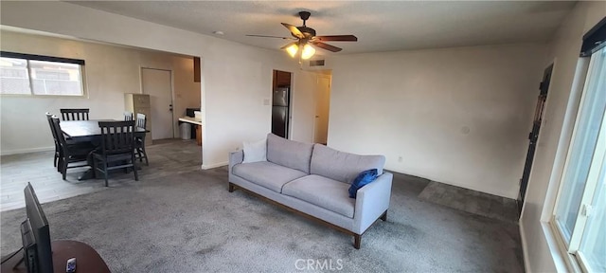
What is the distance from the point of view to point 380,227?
2838 mm

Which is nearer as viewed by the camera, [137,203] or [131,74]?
[137,203]

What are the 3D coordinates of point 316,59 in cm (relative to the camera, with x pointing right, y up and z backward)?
(33, 188, -607)

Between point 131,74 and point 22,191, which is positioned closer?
point 22,191

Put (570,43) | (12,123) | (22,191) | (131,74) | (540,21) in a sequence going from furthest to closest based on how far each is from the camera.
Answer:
(131,74), (12,123), (22,191), (540,21), (570,43)

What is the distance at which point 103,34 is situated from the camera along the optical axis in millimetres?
3293

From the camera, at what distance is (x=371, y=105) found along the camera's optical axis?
5.31 meters

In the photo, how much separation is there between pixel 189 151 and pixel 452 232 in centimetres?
540

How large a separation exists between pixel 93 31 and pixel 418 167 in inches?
218

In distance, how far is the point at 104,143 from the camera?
3549 mm

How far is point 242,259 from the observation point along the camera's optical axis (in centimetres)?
218

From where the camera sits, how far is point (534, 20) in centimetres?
278

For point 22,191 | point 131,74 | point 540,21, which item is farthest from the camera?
point 131,74

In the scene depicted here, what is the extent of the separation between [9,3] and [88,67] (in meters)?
3.44

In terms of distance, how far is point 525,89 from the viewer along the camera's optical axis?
3766mm

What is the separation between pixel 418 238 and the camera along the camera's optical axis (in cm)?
264

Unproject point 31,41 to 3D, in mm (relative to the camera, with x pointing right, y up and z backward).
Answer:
(-5375, 1885, -4941)

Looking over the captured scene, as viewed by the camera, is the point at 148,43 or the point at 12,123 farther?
the point at 12,123

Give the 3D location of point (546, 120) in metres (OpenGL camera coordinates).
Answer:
(2.59, 0.17, -2.65)

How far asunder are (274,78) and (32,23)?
180 inches

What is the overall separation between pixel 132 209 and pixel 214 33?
2909 mm

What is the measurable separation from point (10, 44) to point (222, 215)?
5.65 m

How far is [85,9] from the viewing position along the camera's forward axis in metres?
3.12
